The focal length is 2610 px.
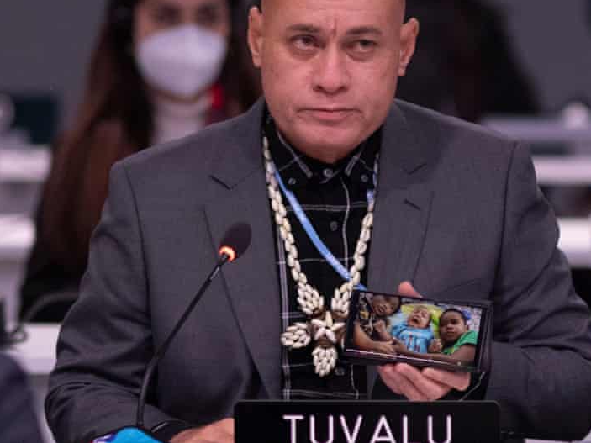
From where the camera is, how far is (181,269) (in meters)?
3.96

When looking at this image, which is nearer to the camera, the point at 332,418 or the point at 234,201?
the point at 332,418

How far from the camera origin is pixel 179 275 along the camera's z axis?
3949mm

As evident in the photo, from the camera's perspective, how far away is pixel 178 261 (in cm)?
397

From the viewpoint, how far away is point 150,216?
4021 mm

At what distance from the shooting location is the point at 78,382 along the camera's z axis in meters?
3.90

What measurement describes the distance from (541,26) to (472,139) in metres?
15.5

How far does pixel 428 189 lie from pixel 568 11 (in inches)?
614

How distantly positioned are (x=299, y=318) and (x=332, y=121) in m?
0.33

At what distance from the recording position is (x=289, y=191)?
4.11 meters

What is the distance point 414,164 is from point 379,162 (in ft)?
0.19

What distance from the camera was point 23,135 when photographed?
15.3m

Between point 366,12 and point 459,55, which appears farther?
point 459,55

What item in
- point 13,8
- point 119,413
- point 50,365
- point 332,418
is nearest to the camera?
point 332,418

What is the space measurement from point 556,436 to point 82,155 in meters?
3.24

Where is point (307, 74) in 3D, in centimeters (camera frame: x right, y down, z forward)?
(2, -21, 379)

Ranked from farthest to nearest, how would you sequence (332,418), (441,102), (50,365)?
1. (441,102)
2. (50,365)
3. (332,418)

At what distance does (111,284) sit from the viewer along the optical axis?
3.96 metres

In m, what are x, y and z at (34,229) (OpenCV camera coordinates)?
(-0.74, 0.02, 7.38)

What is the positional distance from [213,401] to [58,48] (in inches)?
626

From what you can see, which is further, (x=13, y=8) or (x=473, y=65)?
(x=13, y=8)

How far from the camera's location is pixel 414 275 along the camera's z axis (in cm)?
397

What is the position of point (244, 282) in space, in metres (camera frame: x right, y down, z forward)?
(-0.08, 0.09, 3.95)
